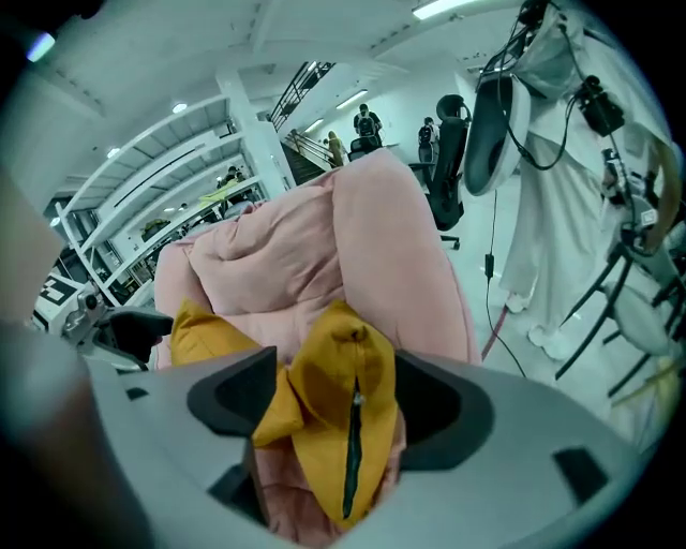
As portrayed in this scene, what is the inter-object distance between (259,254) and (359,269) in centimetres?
18.4

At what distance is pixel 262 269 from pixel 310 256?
9.7 centimetres

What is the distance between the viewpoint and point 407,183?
0.191 m

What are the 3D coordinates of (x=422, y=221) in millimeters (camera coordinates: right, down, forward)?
(102, -62, 176)

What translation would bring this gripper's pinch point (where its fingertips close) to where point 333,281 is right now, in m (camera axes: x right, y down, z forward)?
(0.000, -0.038, 0.190)

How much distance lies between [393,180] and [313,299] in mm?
244

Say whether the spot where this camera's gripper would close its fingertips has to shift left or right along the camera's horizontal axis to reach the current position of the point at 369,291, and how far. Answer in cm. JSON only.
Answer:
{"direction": "right", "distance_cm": 5.1}

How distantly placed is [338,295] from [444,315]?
188 mm

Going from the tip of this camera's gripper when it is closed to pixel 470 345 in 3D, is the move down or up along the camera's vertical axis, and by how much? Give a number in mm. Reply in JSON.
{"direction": "down", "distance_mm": 22}

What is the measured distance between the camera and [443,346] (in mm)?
141

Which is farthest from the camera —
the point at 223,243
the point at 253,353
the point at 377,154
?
the point at 223,243

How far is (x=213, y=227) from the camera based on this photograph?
1.044 feet

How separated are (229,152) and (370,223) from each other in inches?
72.37

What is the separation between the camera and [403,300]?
0.584 ft

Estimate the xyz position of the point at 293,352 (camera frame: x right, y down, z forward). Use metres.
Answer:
(-0.098, 0.175, 0.332)

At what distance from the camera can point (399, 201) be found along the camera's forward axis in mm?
189

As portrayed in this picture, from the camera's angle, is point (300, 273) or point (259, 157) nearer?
point (300, 273)

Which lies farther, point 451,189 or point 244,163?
point 244,163

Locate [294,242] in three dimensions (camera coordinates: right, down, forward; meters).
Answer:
(-0.075, -0.053, 0.271)

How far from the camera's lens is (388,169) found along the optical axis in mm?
204

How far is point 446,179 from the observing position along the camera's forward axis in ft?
2.592

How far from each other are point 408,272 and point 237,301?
1.132 ft

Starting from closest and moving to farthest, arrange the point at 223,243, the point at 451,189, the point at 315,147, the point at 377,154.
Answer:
the point at 377,154, the point at 223,243, the point at 451,189, the point at 315,147

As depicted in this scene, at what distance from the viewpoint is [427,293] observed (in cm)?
16.0

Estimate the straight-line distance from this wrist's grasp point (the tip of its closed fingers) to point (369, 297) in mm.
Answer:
130

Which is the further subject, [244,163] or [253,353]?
[244,163]

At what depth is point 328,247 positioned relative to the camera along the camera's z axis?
285 millimetres
